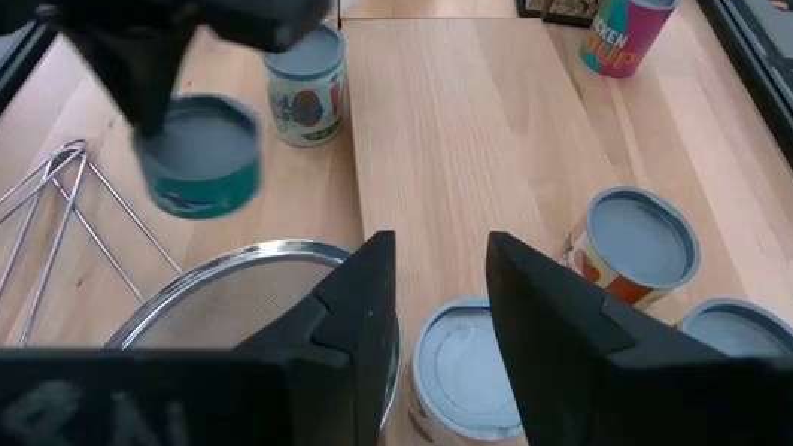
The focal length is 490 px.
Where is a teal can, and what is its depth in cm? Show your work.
Location: (201, 155)
Edge pixels: (194, 96), (201, 218)
Size in the image = sqrt((201 - 194)**2 + (218 - 96)**2) = 122 px
Real size ~ 6.7 cm
Depth = focal length * real size / size in the image = 490 * 6.7 / 122 = 26.9 cm
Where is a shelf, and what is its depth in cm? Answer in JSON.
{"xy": [516, 121], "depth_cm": 39.5}
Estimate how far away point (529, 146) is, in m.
0.380
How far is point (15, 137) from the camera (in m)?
0.396
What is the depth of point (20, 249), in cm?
33.7
